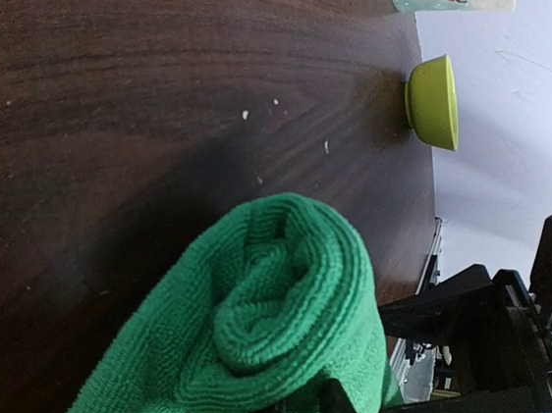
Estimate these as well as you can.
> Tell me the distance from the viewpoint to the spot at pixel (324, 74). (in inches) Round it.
about 7 in
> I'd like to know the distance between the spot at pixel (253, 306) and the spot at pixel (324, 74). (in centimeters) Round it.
about 14 cm
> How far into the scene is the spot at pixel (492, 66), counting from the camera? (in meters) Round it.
about 0.44 m
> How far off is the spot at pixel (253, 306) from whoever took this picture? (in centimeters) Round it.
about 8 cm
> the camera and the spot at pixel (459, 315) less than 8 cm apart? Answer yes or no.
no
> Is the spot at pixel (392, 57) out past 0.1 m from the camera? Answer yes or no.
yes
